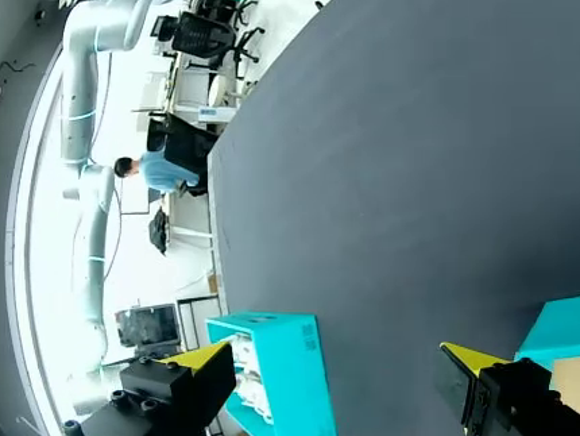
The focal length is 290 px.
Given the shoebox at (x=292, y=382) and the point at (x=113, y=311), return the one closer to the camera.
The shoebox at (x=292, y=382)

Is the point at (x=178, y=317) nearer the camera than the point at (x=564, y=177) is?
No

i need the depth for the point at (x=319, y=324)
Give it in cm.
53.1 cm

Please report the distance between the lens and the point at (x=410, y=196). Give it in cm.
35.8 cm

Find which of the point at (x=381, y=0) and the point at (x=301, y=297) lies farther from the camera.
The point at (x=301, y=297)

